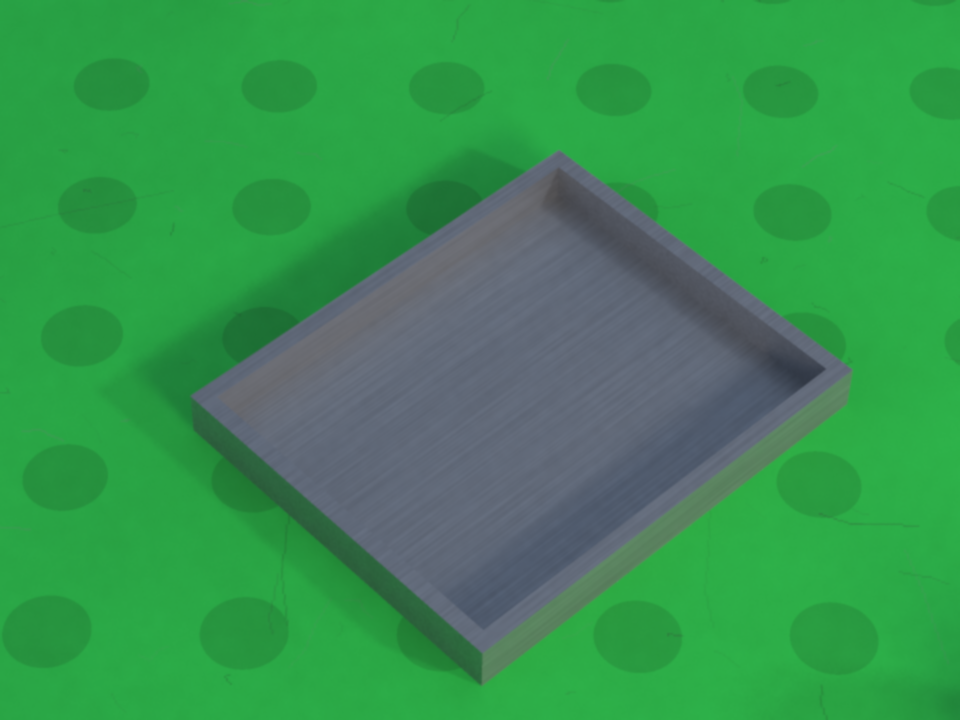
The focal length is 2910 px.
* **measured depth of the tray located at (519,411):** 803 mm.
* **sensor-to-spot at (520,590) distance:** 763 mm.
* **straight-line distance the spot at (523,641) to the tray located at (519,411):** 79 mm.
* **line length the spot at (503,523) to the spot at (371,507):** 36 mm.
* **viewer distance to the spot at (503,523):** 777 mm.
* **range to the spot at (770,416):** 788 mm.
